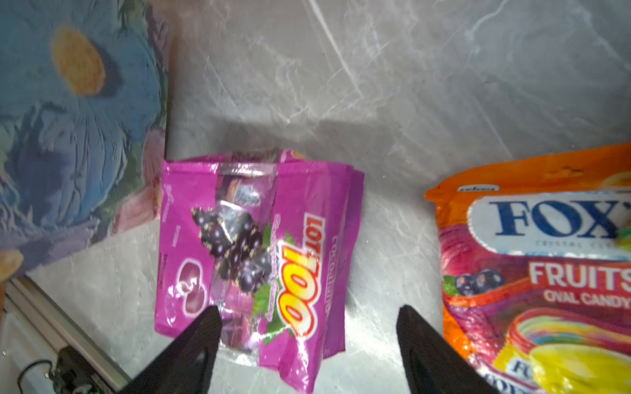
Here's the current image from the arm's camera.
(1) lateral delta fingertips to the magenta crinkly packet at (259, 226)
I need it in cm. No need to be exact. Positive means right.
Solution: -4
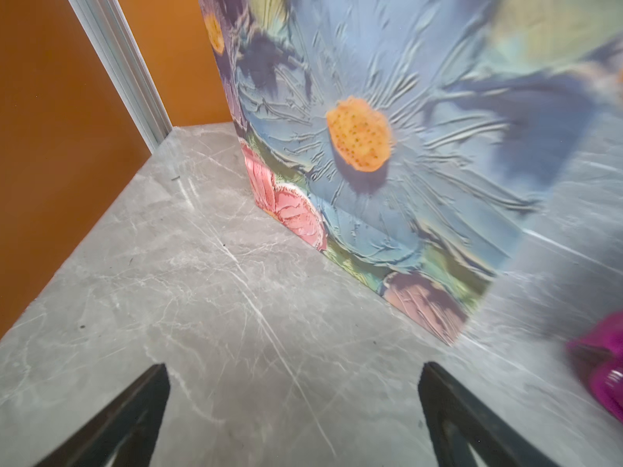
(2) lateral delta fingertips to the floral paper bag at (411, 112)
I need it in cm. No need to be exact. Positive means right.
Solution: +4
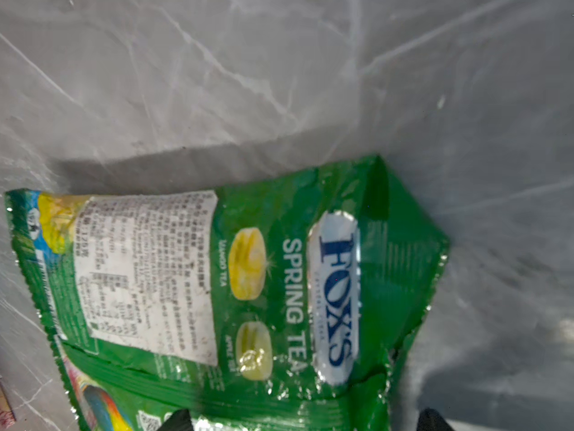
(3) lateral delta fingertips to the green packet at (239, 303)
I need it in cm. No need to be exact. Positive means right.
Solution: -2
